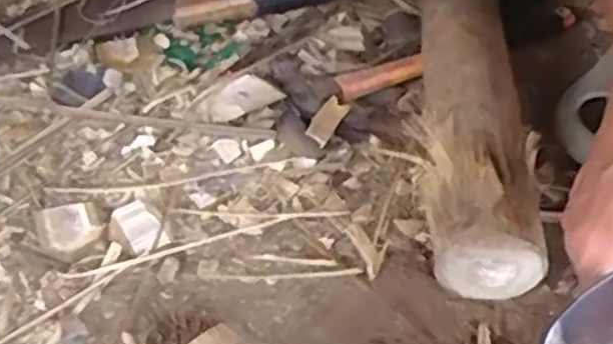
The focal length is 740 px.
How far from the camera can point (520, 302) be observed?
444 millimetres

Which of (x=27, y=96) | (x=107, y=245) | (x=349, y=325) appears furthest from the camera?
(x=27, y=96)

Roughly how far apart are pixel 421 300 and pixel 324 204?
100 millimetres

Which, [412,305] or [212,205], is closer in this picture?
[412,305]

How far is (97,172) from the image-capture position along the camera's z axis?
0.529 m

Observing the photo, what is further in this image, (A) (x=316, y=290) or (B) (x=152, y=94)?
(B) (x=152, y=94)

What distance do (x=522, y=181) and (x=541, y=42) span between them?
0.775 ft

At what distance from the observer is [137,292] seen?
18.21 inches

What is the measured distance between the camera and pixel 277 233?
0.494 m

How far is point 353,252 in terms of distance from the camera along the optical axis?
0.482m

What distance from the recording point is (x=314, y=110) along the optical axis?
0.553m

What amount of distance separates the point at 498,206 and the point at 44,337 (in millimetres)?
273

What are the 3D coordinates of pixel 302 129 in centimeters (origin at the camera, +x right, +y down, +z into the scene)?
(-0.2, -3.1, 54.7)

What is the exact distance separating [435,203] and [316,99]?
0.508 feet

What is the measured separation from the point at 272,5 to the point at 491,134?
0.269m

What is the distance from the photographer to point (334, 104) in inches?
21.61

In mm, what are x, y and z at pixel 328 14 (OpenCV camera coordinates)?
(20, -141, 663)

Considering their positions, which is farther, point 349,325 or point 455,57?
point 455,57

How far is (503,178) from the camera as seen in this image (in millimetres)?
426

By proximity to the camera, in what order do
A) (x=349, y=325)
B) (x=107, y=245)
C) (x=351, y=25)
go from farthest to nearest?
(x=351, y=25) > (x=107, y=245) > (x=349, y=325)

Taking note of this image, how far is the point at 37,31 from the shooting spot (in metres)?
0.642

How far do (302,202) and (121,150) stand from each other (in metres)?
0.139

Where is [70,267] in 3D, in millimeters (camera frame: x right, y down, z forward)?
(-147, 60, 473)
